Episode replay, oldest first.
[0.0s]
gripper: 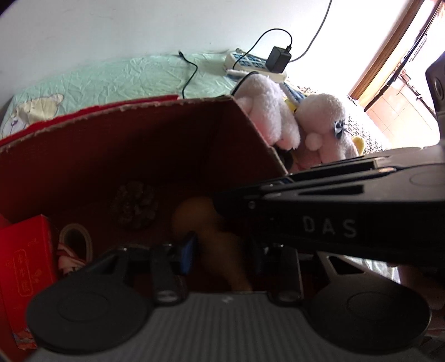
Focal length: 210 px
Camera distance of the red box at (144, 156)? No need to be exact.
8 inches.
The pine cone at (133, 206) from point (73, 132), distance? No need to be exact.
4 inches.
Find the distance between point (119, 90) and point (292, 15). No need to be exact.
24 inches.
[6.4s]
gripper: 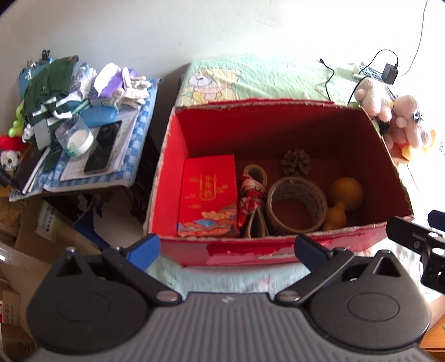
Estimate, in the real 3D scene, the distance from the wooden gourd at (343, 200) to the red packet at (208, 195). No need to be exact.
8 inches.
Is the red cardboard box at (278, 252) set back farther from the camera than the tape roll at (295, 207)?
No.
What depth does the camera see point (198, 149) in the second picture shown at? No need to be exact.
14 inches.
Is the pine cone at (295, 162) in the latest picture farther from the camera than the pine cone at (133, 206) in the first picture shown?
Yes.
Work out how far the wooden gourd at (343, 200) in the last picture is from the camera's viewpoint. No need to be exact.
11 inches.
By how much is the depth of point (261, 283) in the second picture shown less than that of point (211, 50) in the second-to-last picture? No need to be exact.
10 inches.
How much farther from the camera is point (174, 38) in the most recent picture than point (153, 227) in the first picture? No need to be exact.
13 inches.
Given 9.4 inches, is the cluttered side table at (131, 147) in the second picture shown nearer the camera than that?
No.
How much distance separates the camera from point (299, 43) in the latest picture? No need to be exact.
23 inches.
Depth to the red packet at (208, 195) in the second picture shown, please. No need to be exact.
12 inches.
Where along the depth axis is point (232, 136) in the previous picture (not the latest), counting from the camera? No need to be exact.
8 inches.
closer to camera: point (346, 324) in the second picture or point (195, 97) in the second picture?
Point (346, 324) in the second picture.
